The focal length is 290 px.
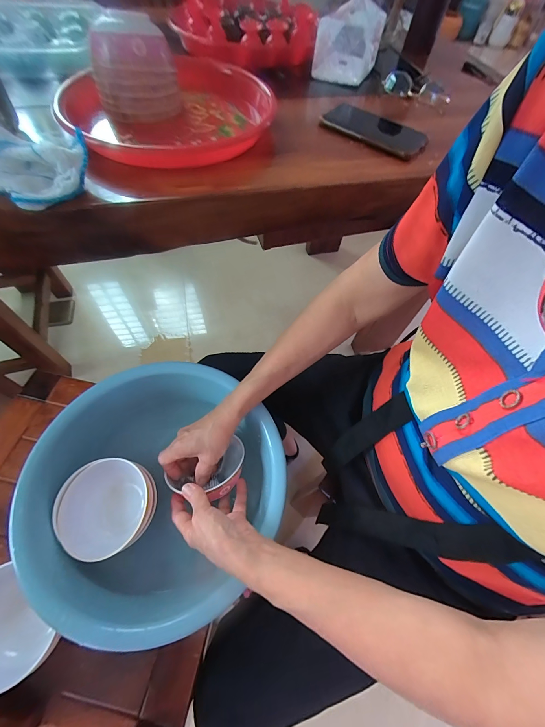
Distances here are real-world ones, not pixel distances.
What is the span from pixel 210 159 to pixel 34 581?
0.527 m

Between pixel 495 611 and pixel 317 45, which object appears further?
pixel 317 45

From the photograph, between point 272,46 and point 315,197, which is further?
point 272,46

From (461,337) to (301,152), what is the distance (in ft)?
1.113

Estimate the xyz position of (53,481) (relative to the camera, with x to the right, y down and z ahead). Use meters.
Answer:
(-0.282, 0.152, 0.376)

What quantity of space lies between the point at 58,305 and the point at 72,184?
1088mm

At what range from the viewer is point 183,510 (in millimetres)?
379

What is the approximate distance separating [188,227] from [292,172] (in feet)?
0.507

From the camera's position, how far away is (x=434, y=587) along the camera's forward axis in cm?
32.9

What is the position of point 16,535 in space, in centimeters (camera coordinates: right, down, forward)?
(-29.0, 19.5, 33.0)

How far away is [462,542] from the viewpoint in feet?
0.901

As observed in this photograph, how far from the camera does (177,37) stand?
0.541m

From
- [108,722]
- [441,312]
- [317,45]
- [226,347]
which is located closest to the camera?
[441,312]

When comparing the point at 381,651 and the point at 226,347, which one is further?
the point at 226,347

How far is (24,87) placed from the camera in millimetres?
486

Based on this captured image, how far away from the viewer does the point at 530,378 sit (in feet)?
0.668

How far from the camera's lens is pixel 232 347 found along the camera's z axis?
131.8 centimetres

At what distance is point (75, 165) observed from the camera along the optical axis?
1.058 feet

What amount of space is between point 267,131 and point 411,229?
0.272 meters

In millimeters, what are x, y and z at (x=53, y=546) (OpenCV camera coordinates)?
(-262, 219, 349)

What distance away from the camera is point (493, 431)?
0.212 m

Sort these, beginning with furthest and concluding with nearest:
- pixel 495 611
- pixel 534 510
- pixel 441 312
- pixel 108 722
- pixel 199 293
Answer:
pixel 199 293 > pixel 108 722 > pixel 495 611 > pixel 441 312 > pixel 534 510

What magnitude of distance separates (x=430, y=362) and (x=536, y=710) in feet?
0.777
